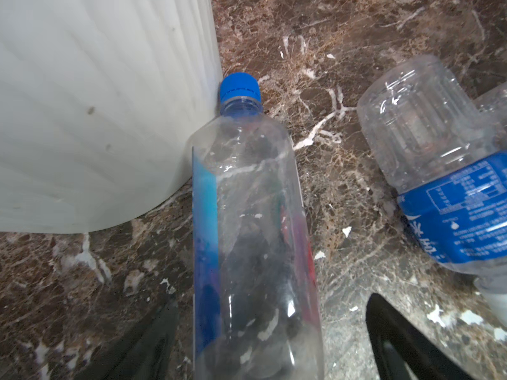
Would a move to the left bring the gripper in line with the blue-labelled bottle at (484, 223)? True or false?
false
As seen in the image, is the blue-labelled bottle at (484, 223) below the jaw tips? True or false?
False.
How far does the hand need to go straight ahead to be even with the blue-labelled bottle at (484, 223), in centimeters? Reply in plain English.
About 2.8 cm.
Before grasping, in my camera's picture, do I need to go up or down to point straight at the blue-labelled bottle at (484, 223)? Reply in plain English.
Head up to aim at the blue-labelled bottle at (484, 223).
